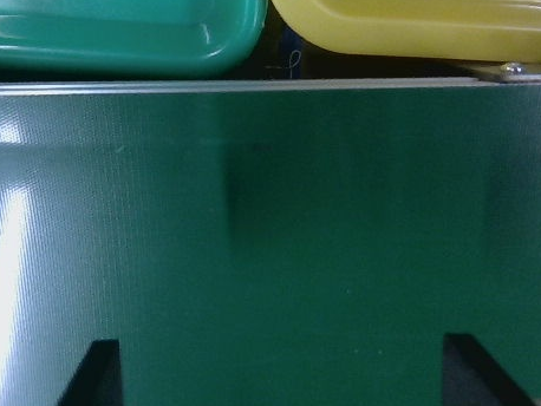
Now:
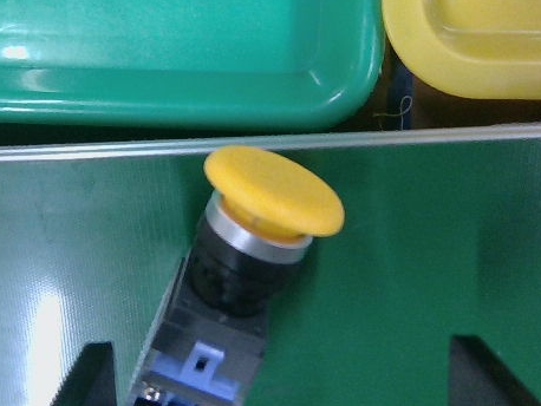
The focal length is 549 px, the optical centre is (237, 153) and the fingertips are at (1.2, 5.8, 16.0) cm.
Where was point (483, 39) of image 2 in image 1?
out of view
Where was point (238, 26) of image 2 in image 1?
out of view
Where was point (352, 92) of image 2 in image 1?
[238, 44]
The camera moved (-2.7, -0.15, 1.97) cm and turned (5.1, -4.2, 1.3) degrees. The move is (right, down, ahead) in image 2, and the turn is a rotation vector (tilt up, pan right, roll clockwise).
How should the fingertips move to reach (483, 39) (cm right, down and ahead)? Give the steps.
In image 1: out of view, so can't triangulate
Depth by eye ≈ 21.3 cm
Right of the camera = (x - centre x) * depth / focal length = (483 - 237) * 21.3 / 549 = 9.5 cm
Down from the camera = (y - centre y) * depth / focal length = (39 - 153) * 21.3 / 549 = -4.4 cm
From the fingertips = (right, down, depth) - fingertips = (9.5, -4.4, 21.3) - (1.2, 5.8, 16.0) = (8.3, -10.2, 5.3) cm
Between the fingers? no
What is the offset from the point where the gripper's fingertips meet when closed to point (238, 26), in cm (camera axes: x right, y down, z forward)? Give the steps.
In image 1: out of view, so can't triangulate
Depth by eye ≈ 22.6 cm
Right of the camera = (x - centre x) * depth / focal length = (238 - 237) * 22.6 / 549 = 0.0 cm
Down from the camera = (y - centre y) * depth / focal length = (26 - 153) * 22.6 / 549 = -5.2 cm
From the fingertips = (right, down, depth) - fingertips = (0.0, -5.2, 22.6) - (1.2, 5.8, 16.0) = (-1.2, -11.0, 6.6) cm
Between the fingers? no
